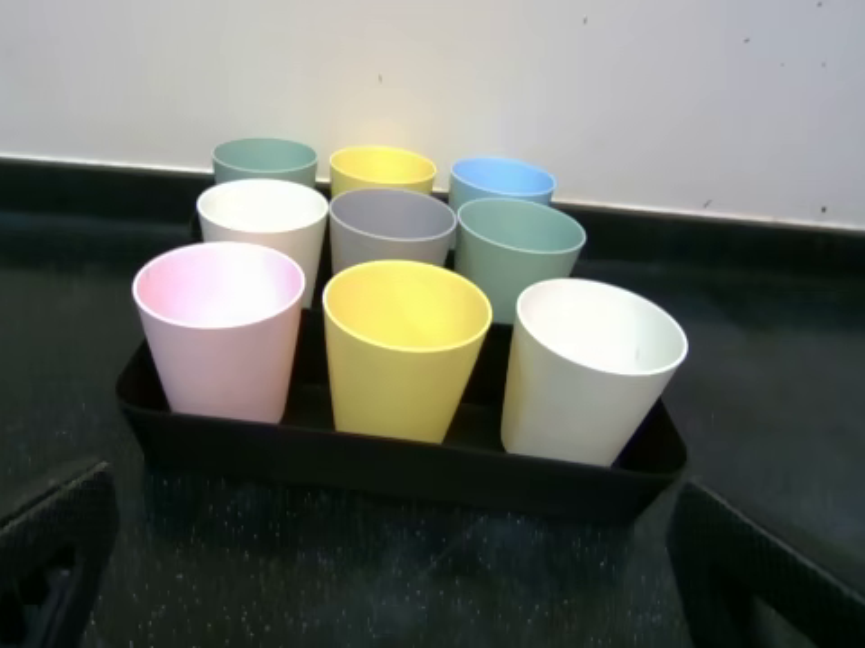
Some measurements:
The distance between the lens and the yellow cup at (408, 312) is 29.8 centimeters.
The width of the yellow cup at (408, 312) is 6.4 centimeters.
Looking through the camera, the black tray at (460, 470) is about 25.4 centimeters away.
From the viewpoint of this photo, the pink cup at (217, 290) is 29.5 centimeters away.
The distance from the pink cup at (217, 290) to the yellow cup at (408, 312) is 9.7 centimeters.
